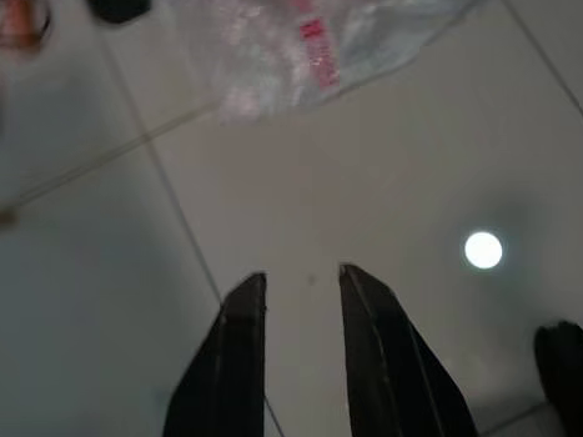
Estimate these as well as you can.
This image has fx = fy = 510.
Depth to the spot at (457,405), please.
Roughly 2.9 inches.

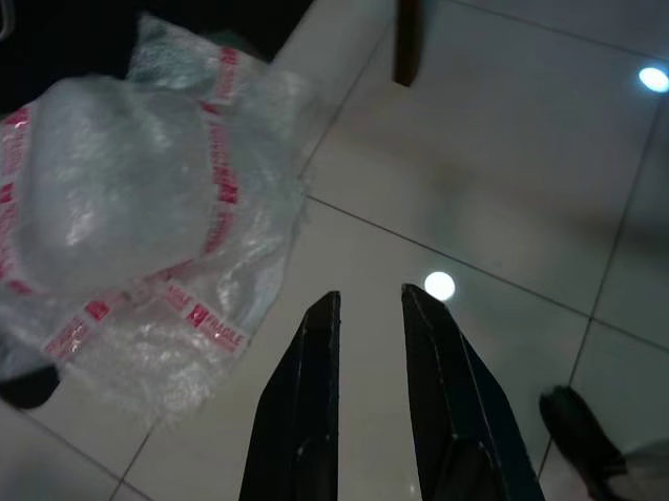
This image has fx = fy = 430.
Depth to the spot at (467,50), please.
Roughly 35.0 inches.

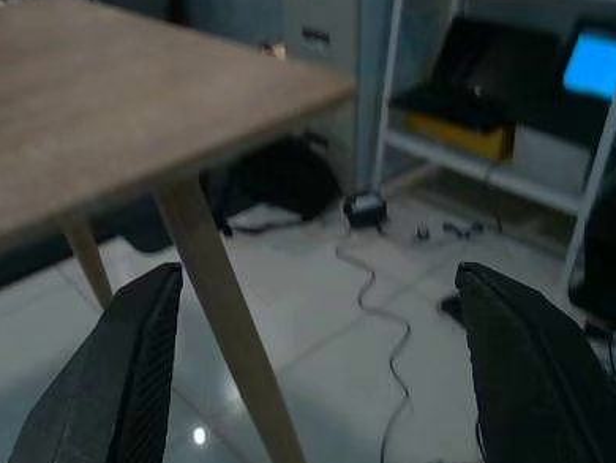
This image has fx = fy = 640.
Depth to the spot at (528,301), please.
Roughly 3.8 inches.

